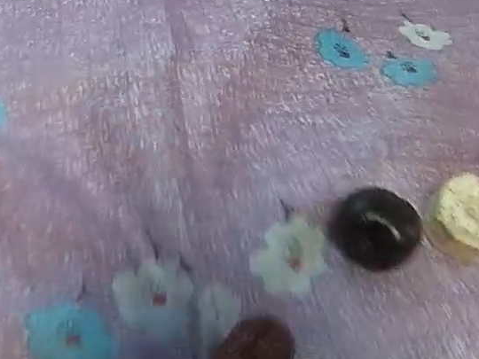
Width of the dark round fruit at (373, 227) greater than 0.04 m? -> Nope
